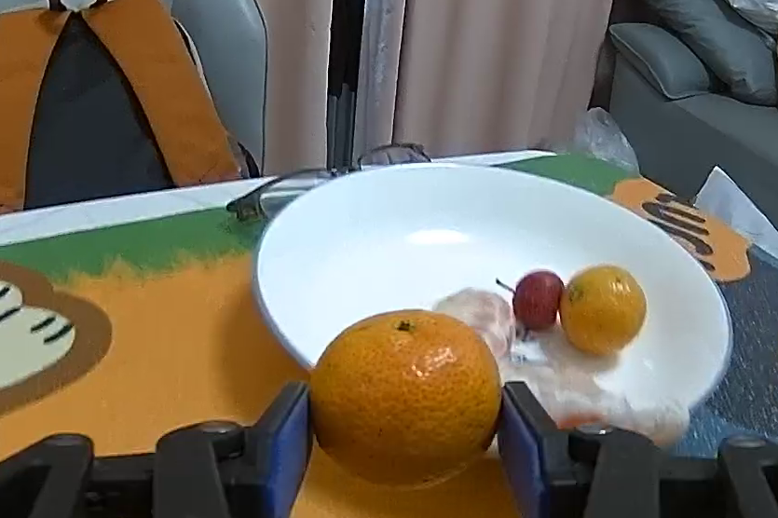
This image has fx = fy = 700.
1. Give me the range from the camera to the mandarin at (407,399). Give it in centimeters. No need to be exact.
13
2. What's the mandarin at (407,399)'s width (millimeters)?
39
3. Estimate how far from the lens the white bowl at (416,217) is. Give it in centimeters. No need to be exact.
36
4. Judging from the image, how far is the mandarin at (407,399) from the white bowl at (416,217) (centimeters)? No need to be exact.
23
